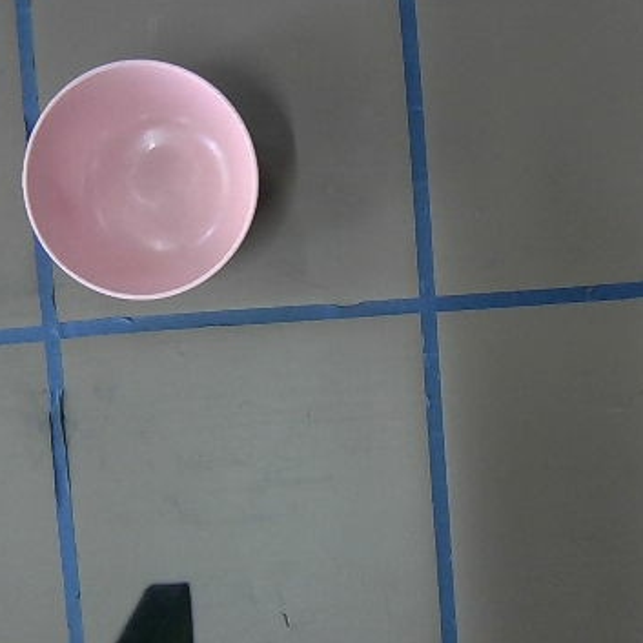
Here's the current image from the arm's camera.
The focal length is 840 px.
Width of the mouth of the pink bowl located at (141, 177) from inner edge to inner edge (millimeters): 125 millimetres
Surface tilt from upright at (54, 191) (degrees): 19 deg
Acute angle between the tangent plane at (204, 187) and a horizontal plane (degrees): 6 deg
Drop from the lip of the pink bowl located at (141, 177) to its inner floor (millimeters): 49 millimetres
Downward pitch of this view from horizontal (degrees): 81 deg
